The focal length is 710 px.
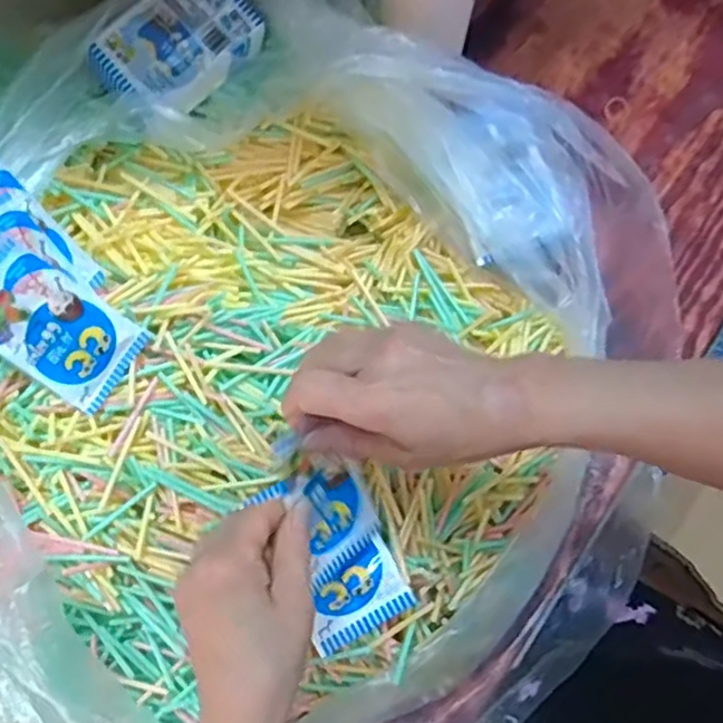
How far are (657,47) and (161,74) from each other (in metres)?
0.442

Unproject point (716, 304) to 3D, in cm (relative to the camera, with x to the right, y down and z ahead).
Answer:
(27.0, -4.1, 57.9)

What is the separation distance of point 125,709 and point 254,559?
15.1 centimetres

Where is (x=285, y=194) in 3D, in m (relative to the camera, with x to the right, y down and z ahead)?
(-0.059, -0.123, 0.543)

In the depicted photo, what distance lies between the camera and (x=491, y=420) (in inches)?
13.75

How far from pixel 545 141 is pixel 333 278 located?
17.0 cm

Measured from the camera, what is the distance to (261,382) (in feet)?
1.547

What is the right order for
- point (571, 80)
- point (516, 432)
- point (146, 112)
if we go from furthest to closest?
point (571, 80) → point (146, 112) → point (516, 432)

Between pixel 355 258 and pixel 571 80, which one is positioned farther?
pixel 571 80

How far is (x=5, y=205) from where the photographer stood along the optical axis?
1.421 ft

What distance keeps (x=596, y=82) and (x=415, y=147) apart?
0.242 metres

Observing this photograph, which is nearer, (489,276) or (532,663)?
(532,663)

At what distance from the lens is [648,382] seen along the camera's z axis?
1.221 feet

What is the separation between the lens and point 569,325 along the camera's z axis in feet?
1.652

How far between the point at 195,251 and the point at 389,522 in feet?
0.743

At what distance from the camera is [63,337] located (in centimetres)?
43.6

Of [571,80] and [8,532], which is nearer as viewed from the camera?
[8,532]

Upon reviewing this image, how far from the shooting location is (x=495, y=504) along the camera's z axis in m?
0.469

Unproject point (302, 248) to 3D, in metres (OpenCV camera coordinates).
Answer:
(-0.046, -0.083, 0.541)

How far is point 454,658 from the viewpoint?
0.446 m

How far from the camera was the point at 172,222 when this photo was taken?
0.506 meters

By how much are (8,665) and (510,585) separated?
1.035 ft

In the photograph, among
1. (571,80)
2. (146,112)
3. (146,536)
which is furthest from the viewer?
(571,80)
